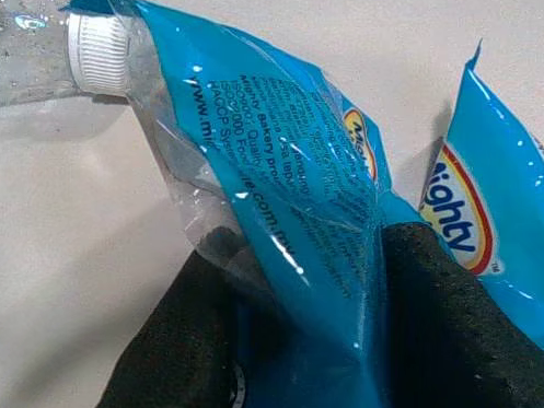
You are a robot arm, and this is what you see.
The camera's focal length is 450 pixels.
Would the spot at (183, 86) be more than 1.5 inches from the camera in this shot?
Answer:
yes
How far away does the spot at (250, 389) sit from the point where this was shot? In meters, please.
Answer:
0.072 meters
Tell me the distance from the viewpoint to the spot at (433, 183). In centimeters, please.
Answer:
13.0 centimeters
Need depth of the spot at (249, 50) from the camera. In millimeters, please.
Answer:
77 millimeters
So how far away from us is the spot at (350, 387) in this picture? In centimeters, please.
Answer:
6.2 centimeters
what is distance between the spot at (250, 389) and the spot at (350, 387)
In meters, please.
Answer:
0.018 meters
